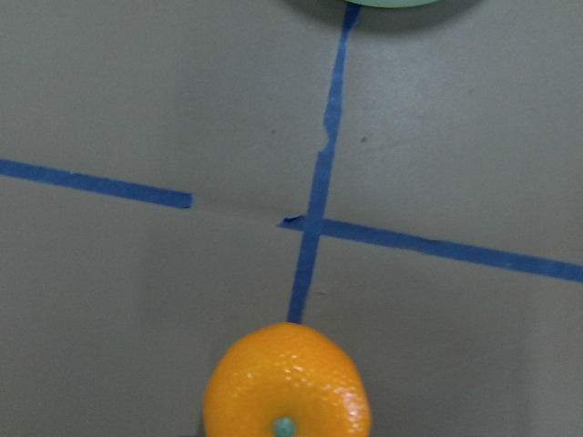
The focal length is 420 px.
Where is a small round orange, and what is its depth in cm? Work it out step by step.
Position in the image: (284, 375)
Opposite edges: (210, 379), (360, 379)
Apparent size = 360 - 210 = 150 px
Actual size ~ 6.7 cm
Depth = focal length * actual size / apparent size = 420 * 6.7 / 150 = 18.8 cm
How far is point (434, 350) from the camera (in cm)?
23.0
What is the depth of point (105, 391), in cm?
22.9
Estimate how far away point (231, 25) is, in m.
0.27
